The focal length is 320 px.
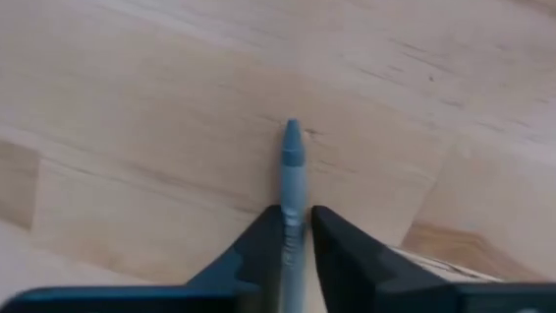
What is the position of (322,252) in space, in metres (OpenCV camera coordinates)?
(0.013, 0.028, 0.093)

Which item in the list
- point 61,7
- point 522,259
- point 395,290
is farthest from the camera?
point 522,259

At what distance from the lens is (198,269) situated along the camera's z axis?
0.11 m

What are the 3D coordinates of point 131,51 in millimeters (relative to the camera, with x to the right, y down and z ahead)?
(-40, -28, 86)

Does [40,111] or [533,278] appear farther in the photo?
[533,278]

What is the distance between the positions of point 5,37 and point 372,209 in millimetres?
115

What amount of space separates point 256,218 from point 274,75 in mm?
44

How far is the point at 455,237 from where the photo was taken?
10.6 cm

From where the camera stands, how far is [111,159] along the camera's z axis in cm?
9.4

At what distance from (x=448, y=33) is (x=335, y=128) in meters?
0.04

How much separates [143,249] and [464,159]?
10.6 centimetres

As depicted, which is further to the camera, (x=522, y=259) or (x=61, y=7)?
(x=522, y=259)

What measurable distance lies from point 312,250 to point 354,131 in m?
0.04

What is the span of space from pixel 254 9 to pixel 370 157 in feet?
0.17

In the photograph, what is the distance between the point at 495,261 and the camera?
109mm

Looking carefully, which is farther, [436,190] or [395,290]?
[436,190]

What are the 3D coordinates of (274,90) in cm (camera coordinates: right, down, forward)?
(-0.1, -1.9, 9.0)

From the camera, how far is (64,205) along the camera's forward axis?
0.10m

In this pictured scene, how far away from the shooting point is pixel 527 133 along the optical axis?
0.10m

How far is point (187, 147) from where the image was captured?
0.09 meters

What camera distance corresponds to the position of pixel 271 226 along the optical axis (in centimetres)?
8.6

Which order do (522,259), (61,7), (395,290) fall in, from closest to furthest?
(395,290) → (61,7) → (522,259)

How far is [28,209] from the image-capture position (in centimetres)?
9.8
